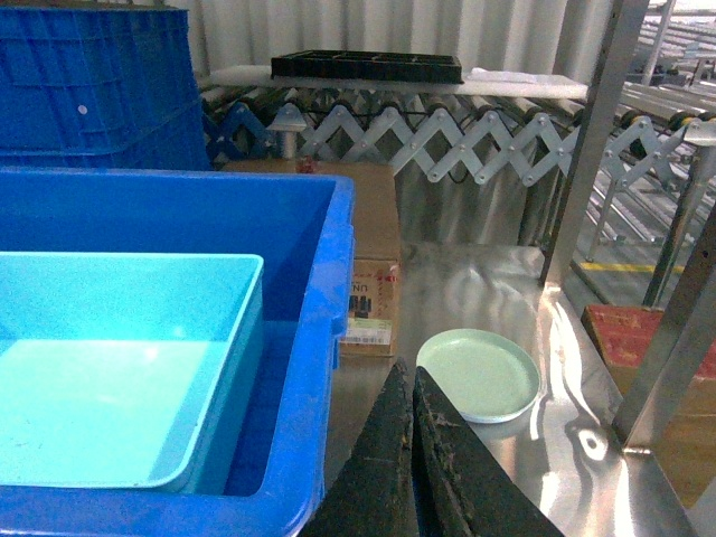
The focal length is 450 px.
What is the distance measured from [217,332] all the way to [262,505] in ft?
1.147

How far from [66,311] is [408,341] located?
51.0 centimetres

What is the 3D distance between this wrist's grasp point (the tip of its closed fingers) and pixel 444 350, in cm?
68.9

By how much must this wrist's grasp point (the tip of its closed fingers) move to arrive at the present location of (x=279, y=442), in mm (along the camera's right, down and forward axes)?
(-42, 40, 70)

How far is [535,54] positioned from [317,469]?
1.617m

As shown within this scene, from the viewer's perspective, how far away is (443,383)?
0.702m

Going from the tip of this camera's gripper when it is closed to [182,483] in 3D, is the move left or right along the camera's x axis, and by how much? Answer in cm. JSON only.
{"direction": "left", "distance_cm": 10.7}

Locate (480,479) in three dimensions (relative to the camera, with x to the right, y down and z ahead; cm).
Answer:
(1.8, 3.1, 6.9)

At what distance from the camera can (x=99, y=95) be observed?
0.558 metres

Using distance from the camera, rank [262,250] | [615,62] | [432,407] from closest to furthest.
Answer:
[432,407] → [262,250] → [615,62]

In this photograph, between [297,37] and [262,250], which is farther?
[297,37]

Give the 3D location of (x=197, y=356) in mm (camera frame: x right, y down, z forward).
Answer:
(-175, 82, 464)

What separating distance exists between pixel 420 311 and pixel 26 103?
67.8 cm

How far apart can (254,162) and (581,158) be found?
2.383 feet

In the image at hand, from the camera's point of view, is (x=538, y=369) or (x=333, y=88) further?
(x=333, y=88)

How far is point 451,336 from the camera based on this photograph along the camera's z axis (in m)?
0.793

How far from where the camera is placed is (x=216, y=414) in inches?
11.66

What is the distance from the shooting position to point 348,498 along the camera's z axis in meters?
0.065

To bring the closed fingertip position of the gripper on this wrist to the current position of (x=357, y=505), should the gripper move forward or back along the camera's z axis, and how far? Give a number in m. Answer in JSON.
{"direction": "back", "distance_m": 0.038}

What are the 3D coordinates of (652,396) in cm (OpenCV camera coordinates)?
(36.1, 15.0, 56.2)

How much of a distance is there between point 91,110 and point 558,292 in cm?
90.0

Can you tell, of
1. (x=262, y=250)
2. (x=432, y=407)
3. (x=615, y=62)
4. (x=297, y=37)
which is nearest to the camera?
(x=432, y=407)

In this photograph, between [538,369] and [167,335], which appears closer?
[167,335]

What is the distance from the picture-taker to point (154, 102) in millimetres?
728

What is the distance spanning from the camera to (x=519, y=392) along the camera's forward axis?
2.283 ft

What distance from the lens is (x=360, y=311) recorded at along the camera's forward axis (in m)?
0.708

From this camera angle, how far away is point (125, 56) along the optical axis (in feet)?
2.021
